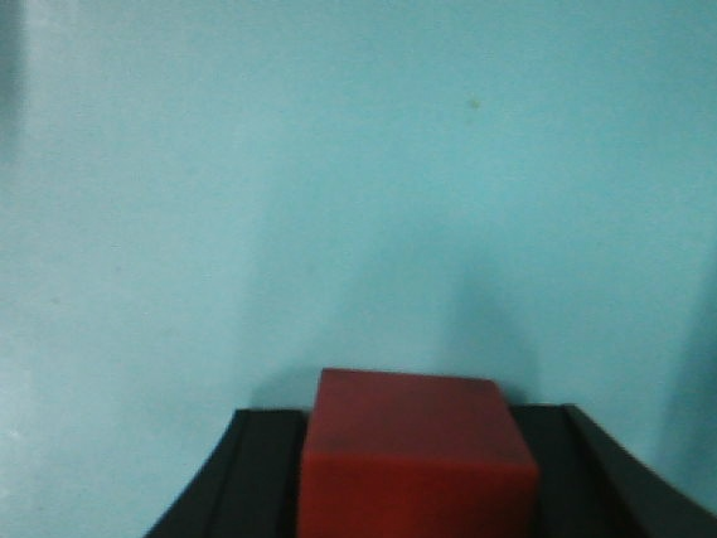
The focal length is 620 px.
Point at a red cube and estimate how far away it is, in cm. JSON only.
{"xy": [408, 485], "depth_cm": 9.1}
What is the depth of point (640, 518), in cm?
8.1
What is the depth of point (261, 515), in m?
0.088
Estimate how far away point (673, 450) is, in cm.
13.9
